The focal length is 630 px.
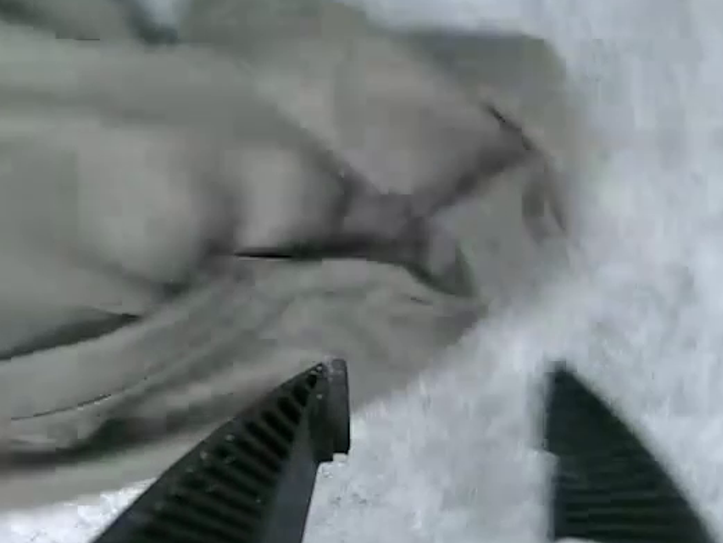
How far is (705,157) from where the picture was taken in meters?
0.203

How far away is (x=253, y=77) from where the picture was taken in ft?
0.573

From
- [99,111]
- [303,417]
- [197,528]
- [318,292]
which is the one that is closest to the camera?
[197,528]

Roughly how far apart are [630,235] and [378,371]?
3.75 inches

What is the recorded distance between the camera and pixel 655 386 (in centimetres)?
22.3

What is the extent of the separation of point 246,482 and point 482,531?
166 mm

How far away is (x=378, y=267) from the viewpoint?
7.64 inches

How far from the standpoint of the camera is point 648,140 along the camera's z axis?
20.0cm

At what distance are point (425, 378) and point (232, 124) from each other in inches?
4.12

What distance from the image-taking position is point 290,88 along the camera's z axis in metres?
0.176

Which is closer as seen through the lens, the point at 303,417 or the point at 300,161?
the point at 303,417

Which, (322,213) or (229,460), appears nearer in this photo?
(229,460)

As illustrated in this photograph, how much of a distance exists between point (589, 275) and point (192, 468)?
15.5cm

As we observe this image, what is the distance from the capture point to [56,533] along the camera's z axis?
0.215 m

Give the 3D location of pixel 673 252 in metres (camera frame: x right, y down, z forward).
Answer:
(0.105, -0.007, 0.211)

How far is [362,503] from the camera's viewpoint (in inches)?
8.90

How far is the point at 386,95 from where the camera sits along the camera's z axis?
0.588 feet

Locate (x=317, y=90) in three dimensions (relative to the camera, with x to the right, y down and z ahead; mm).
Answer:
(-12, -50, 176)

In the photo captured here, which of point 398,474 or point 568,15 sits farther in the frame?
point 398,474

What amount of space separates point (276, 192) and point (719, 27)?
0.144 m

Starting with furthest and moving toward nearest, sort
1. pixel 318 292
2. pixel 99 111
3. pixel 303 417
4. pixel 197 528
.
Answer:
pixel 318 292, pixel 99 111, pixel 303 417, pixel 197 528

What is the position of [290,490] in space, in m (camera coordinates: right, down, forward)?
(-0.011, 0.035, 0.100)

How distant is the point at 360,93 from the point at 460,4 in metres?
0.041
